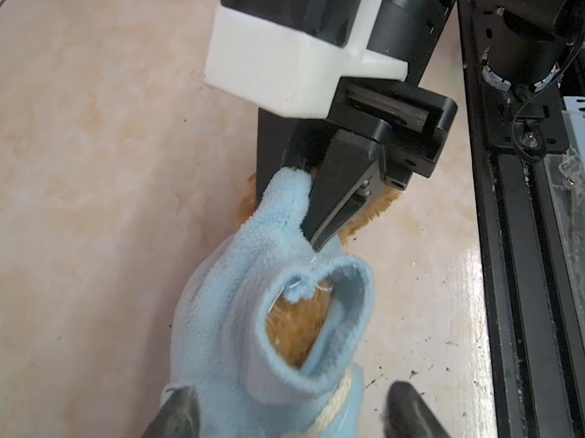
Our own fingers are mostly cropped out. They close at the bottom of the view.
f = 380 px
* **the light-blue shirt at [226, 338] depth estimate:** 14.1 cm
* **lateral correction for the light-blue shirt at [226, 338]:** left
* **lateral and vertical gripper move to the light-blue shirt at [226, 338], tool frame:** left 2.1 cm, down 2.1 cm
